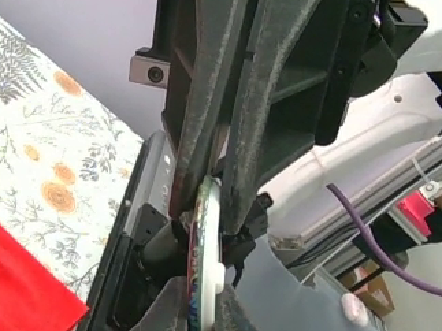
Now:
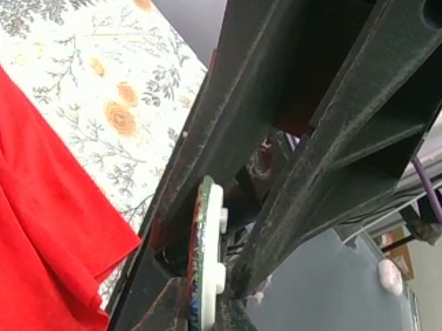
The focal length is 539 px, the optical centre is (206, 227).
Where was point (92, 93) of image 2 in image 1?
[28, 177]
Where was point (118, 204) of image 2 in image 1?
[63, 277]
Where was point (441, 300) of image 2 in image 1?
[424, 326]
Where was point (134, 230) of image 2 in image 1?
[82, 299]
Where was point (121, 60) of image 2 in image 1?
[55, 144]
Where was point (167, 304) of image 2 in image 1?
on the gripper
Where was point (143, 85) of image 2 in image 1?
[79, 163]
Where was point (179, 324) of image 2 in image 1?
on the gripper
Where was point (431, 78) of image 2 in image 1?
moved
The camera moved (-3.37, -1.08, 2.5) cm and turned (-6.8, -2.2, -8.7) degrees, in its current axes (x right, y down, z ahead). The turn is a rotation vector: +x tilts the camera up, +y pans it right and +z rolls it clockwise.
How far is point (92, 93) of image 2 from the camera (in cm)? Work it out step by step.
Match in image 1: (28, 177)
Lens distortion: small
Corrected for the turn = (28, 177) rotated by (6.8, 2.2, 8.7) degrees = (62, 87)
Parallax in x = 62 - 92 = -30 px
Pixels from centre = 62 - 206 = -144 px
Depth = (focal length * move right - pixels from centre * move ahead) / parallax = (539 * (-3.37) - (-144) * 2.5) / (-30) = (-1816.43 - (-360)) / (-30) = -1456.43 / (-30) = 48.5 cm
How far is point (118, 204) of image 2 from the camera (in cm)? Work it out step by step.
Match in image 1: (63, 277)
Lens distortion: small
Corrected for the turn = (63, 277) rotated by (6.8, 2.2, 8.7) degrees = (84, 193)
Parallax in x = 84 - 118 = -34 px
Pixels from centre = 84 - 206 = -122 px
Depth = (focal length * move right - pixels from centre * move ahead) / parallax = (539 * (-3.37) - (-122) * 2.5) / (-34) = (-1816.43 - (-305)) / (-34) = -1511.43 / (-34) = 44.5 cm
